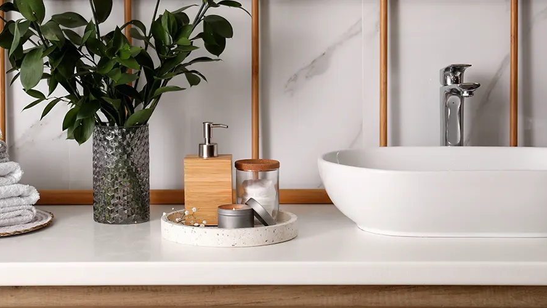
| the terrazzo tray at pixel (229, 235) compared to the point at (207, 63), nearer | The terrazzo tray at pixel (229, 235). |
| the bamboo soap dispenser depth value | 1.6 metres. |
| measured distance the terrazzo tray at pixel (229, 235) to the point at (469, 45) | 0.7 metres. |
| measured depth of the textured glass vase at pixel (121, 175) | 1.7 metres. |
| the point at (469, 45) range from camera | 1.9 metres. |
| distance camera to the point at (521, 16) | 1.9 metres. |
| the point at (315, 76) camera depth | 1.9 metres. |
